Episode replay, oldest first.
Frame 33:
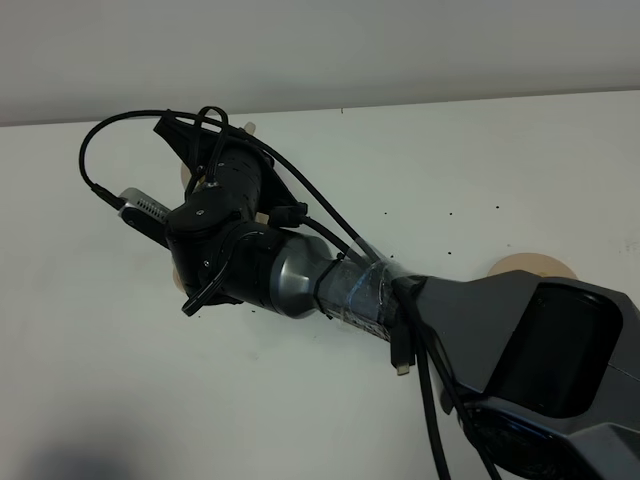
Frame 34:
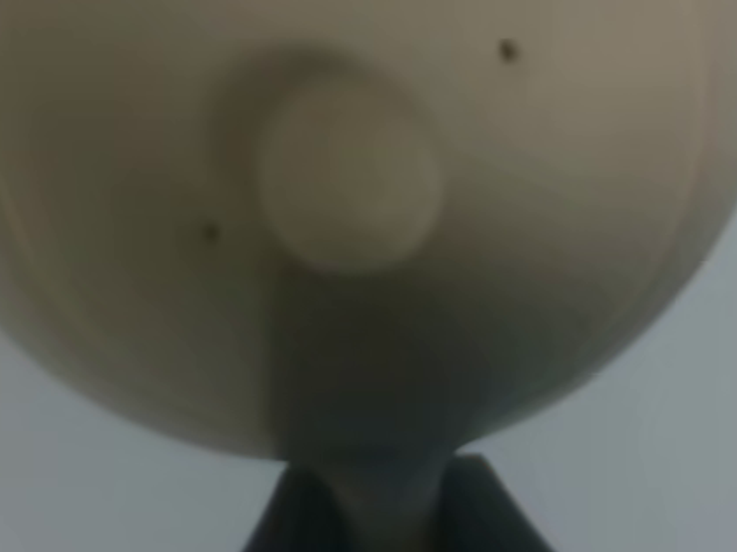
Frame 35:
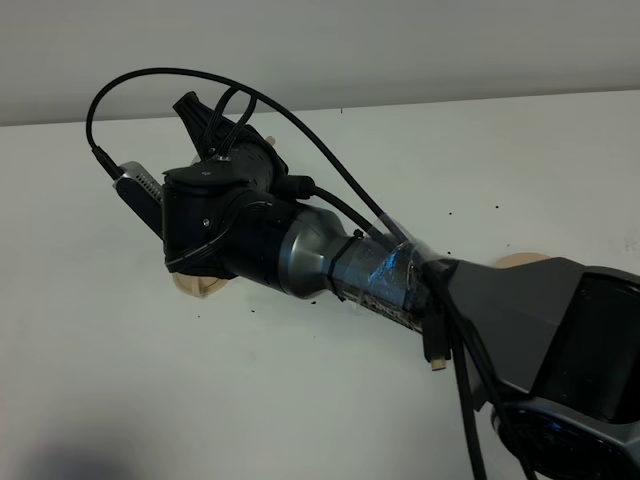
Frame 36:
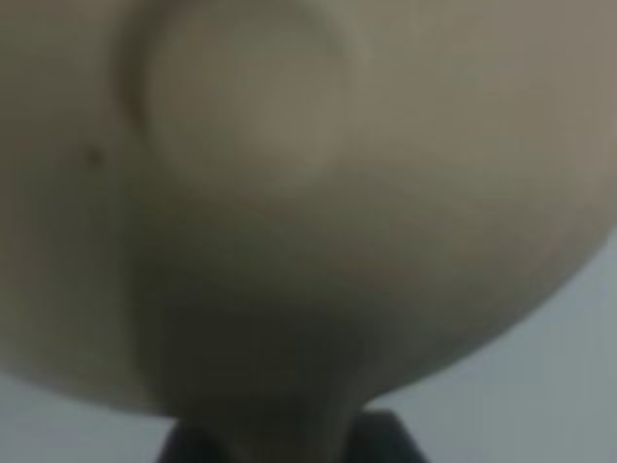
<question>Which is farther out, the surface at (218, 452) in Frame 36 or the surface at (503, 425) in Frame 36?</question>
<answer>The surface at (503, 425) in Frame 36.</answer>
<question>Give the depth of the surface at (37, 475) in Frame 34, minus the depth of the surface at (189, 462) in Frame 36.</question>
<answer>32.2 cm.</answer>
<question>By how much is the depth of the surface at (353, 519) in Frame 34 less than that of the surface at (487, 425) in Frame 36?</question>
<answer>33.6 cm.</answer>
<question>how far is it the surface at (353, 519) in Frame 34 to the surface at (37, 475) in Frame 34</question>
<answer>Roughly 35.0 cm.</answer>
